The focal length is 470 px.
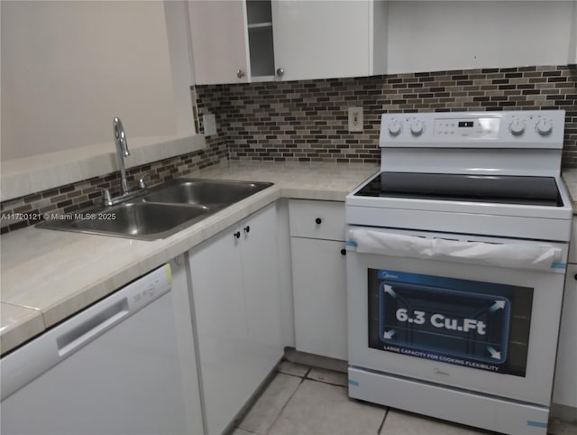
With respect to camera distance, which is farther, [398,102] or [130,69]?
[130,69]

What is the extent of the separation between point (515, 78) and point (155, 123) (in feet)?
6.67

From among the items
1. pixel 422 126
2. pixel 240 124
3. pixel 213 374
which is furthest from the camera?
pixel 240 124

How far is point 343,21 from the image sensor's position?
192cm

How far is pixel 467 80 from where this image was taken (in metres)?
2.05

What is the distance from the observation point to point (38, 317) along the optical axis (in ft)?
3.17

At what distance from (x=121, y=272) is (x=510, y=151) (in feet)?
5.12

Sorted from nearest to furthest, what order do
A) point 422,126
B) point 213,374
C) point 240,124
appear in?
point 213,374, point 422,126, point 240,124

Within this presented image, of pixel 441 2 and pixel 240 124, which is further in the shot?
pixel 240 124

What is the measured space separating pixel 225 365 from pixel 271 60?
144cm

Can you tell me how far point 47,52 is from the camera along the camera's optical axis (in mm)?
3113

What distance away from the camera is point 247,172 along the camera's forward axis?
2260 mm

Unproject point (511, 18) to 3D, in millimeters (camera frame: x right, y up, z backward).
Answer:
(936, 834, -1963)

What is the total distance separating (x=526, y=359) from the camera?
1.62 meters

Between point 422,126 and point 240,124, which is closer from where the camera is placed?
point 422,126

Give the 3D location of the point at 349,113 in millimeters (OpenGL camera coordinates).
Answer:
(299, 511, -2295)

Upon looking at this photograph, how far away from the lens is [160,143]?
209cm

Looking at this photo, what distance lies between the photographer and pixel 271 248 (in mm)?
1981

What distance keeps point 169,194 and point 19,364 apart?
1.20m

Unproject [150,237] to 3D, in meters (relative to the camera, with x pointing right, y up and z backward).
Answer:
(-0.41, -0.06, -1.39)

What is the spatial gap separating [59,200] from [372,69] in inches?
52.2

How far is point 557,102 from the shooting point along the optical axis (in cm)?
192

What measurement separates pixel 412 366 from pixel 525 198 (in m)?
0.76
